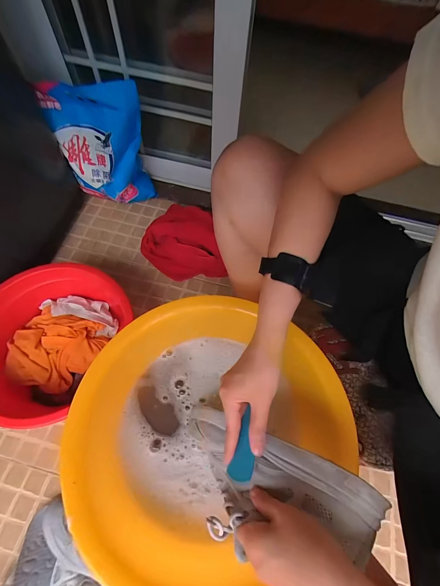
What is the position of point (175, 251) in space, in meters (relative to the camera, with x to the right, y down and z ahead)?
(-0.140, -0.130, 0.879)

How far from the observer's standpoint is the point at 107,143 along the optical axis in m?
0.800

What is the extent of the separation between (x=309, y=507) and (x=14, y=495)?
69.9 cm

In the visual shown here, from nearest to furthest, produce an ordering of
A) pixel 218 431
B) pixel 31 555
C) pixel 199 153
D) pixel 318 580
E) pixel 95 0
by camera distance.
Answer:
pixel 318 580 < pixel 218 431 < pixel 31 555 < pixel 95 0 < pixel 199 153

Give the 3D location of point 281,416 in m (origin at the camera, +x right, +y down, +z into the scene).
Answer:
(0.101, 0.204, 0.459)

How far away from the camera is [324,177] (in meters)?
0.318

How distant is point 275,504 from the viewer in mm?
287

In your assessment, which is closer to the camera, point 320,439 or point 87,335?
point 320,439

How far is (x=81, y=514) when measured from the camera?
0.328 meters

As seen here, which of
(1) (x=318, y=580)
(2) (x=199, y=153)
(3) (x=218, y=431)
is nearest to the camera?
(1) (x=318, y=580)

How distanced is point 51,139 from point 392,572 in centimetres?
135.4

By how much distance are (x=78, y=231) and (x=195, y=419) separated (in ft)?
2.640

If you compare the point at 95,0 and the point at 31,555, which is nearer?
the point at 31,555

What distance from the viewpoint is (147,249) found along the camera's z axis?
0.909m

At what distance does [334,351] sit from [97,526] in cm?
43.8

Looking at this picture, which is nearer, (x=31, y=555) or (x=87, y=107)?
(x=31, y=555)

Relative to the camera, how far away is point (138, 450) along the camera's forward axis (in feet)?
1.429

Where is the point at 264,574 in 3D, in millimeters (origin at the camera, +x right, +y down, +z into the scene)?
(41, 258, 254)

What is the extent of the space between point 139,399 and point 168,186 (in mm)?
814

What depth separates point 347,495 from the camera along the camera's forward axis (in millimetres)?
277

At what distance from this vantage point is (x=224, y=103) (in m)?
0.759

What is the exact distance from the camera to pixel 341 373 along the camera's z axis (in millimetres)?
497

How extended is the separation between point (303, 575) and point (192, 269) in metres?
0.744
